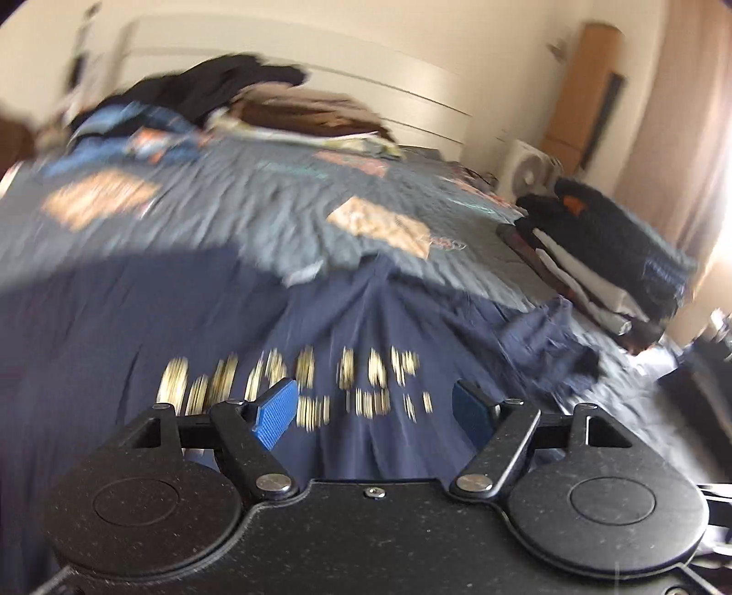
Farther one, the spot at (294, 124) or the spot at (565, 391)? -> spot at (294, 124)
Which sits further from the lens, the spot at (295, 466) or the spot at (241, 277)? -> spot at (241, 277)
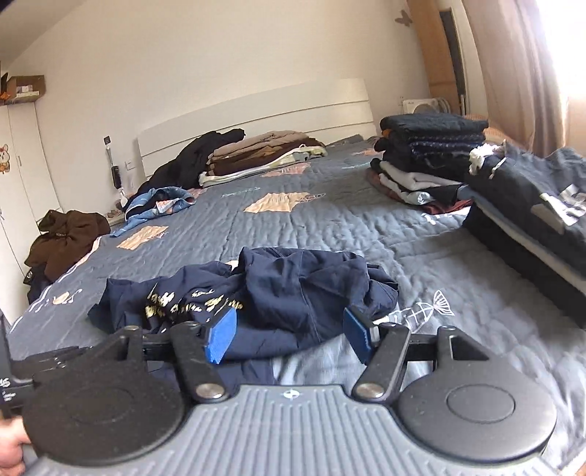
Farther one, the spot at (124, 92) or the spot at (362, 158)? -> spot at (124, 92)
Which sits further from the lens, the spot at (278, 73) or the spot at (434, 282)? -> spot at (278, 73)
